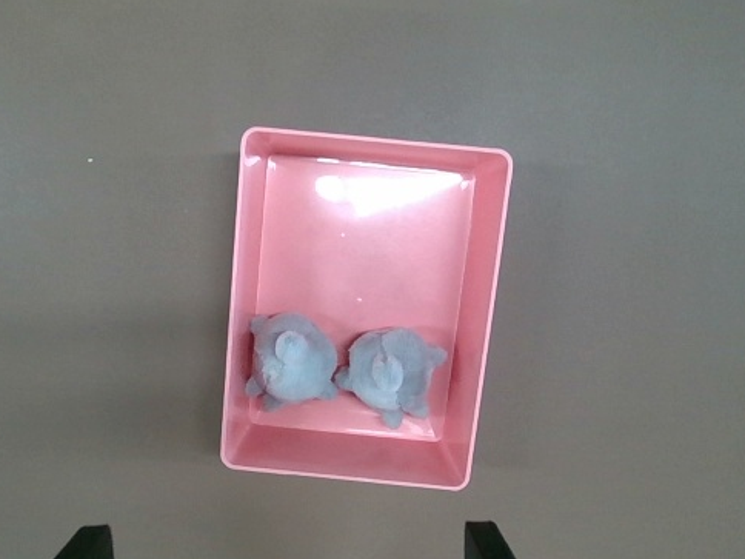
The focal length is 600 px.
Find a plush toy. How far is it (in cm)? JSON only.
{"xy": [391, 361], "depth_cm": 58.2}
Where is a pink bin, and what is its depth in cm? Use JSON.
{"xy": [364, 233], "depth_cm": 63.4}
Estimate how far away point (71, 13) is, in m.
0.603
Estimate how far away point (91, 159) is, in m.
0.628
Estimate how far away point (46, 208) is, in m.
0.638
